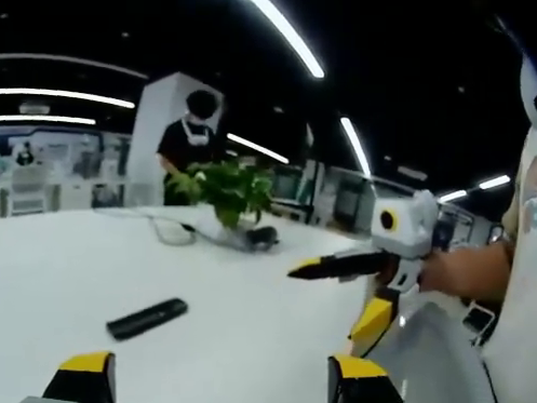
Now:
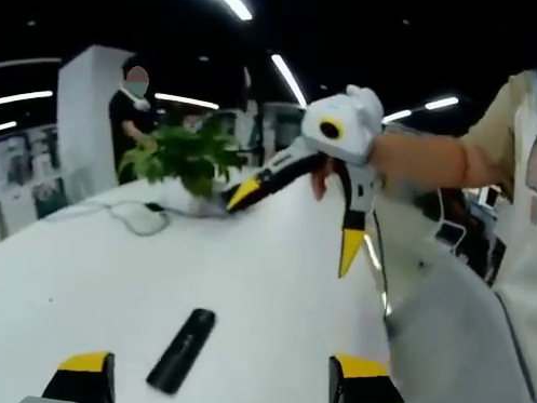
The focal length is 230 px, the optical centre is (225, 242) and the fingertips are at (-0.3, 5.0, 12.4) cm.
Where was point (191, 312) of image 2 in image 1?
[170, 299]
